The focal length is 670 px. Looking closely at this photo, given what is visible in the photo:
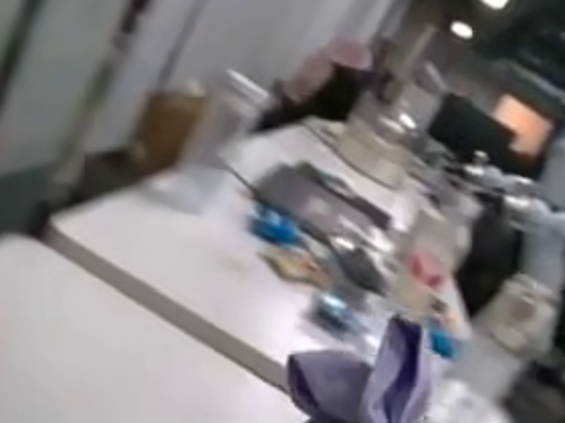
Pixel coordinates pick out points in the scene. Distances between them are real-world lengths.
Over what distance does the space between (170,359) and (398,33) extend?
6629mm

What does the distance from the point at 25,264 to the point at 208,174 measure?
38.4 cm

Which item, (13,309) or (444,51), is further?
(444,51)

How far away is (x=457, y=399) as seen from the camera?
685mm

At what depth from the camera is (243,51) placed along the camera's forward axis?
12.902ft

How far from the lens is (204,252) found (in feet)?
2.758

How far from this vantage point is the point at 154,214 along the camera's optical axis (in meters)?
0.872

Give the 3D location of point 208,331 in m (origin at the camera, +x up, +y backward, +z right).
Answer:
(-0.121, -0.671, -0.073)

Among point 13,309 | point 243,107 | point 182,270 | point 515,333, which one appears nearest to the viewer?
point 13,309

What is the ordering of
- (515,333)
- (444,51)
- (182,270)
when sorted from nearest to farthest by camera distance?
(515,333), (182,270), (444,51)

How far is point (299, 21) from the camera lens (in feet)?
15.288

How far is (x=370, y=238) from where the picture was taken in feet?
4.416

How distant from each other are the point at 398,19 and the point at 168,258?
6446 millimetres

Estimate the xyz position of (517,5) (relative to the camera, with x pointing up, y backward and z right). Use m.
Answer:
(1.974, -6.433, 2.267)

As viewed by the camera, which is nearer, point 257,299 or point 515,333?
point 515,333

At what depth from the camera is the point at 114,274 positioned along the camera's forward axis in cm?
67.6

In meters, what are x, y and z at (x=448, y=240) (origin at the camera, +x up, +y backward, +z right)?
(-0.037, -0.821, 0.209)

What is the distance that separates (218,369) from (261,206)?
21.32 inches

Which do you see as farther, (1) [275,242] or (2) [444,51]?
(2) [444,51]

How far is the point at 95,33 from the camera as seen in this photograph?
231.5cm

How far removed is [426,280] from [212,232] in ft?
0.980

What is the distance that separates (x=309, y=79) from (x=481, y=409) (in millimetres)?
4523

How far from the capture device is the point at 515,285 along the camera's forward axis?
674 millimetres
